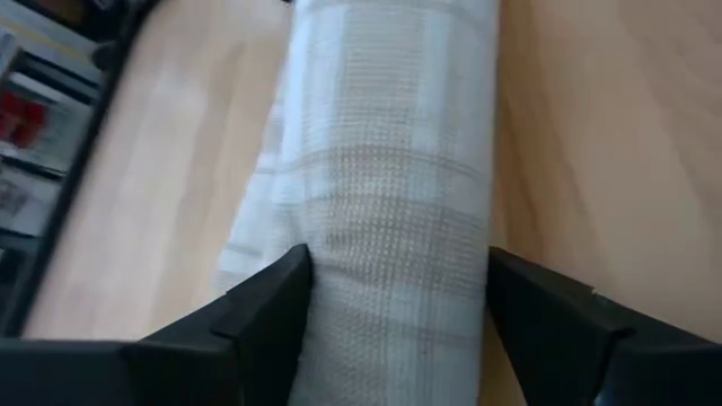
estimated depth of point [477, 71] = 11.4 cm
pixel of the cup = cup not found
roll pixel = [388, 193]
